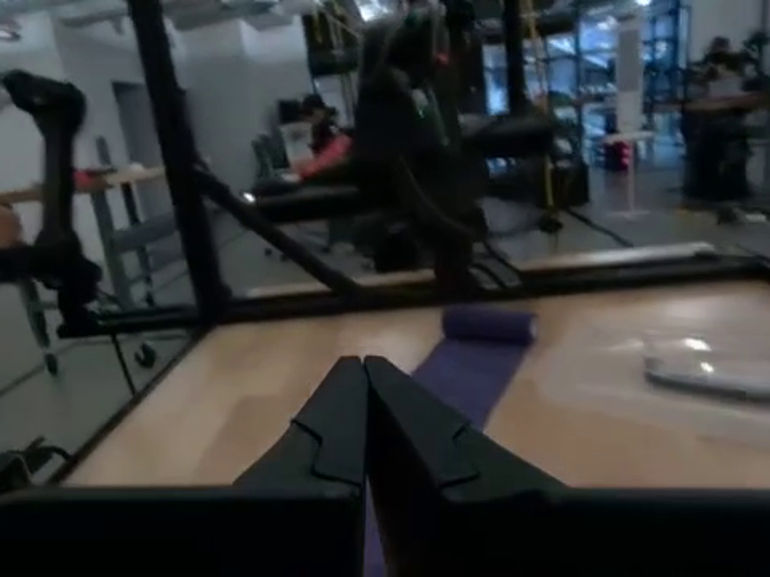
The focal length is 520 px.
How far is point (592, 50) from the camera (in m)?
4.354
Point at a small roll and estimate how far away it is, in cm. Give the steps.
Position in the image: (472, 322)
Edge pixels: (442, 320), (535, 327)
Apparent span = sqrt((535 - 442)**2 + (327 - 320)**2) = 93 px
Real span ~ 10.3 cm
Distance from the camera = focal length * real span / apparent span = 520 * 10.3 / 93 = 57.6 cm
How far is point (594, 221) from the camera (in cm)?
430.0
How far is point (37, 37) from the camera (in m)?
4.340
